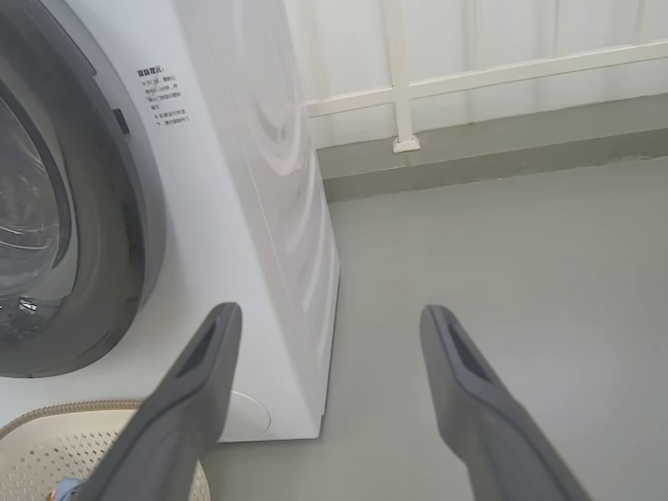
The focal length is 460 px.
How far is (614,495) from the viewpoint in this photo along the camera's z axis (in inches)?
19.48

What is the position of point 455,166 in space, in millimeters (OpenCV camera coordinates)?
(316, -218, 1225)

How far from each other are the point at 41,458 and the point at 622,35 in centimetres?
151.2

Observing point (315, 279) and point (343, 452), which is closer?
point (343, 452)

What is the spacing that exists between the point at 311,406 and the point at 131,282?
28.7cm

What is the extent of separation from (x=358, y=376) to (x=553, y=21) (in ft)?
3.446

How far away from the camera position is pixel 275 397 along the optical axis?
1.846 feet

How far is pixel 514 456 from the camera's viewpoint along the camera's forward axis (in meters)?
0.072

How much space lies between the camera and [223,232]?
17.30 inches

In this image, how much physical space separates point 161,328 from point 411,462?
35.7 centimetres

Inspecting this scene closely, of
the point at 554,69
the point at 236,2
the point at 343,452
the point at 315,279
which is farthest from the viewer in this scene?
the point at 554,69

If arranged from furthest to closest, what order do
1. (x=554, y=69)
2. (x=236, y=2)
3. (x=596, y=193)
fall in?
(x=554, y=69) > (x=596, y=193) > (x=236, y=2)

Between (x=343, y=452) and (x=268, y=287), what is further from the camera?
(x=343, y=452)

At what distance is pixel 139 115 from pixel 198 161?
2.34 inches

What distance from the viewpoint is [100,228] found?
1.316 feet

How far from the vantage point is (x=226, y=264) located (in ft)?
1.502

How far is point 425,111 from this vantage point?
146.5 cm

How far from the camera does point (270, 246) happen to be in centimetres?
49.6

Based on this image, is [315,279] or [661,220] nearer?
[315,279]

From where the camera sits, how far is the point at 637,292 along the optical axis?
762 millimetres

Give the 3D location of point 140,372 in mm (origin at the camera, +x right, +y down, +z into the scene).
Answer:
(-242, 153, 553)

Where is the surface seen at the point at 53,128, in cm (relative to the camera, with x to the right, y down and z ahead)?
(-22.5, -9.8, 36.1)

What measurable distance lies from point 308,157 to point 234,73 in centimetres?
31.8
